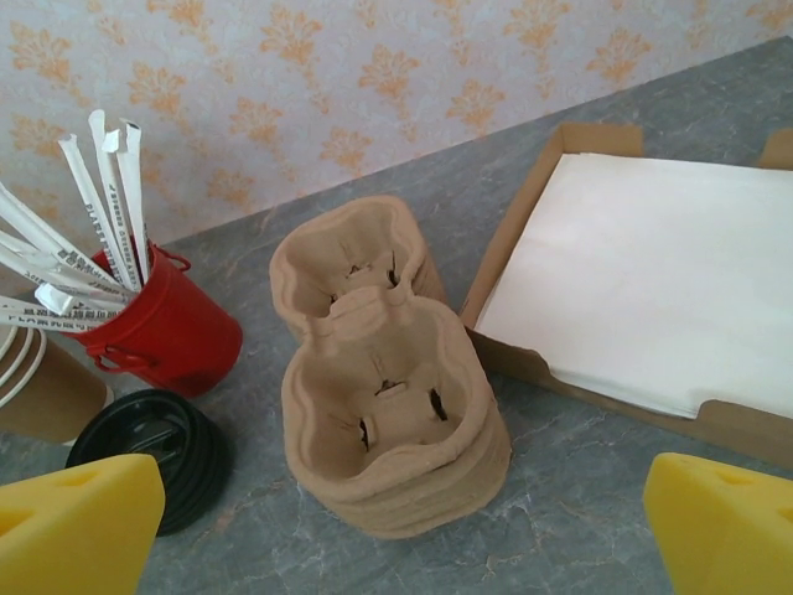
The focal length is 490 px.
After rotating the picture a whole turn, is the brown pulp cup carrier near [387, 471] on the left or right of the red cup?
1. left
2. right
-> 2.
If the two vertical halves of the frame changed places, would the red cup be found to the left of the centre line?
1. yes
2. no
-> 2.
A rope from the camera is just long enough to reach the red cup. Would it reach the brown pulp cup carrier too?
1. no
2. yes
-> 2.
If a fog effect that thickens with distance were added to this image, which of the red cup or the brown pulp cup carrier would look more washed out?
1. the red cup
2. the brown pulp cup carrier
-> 1.
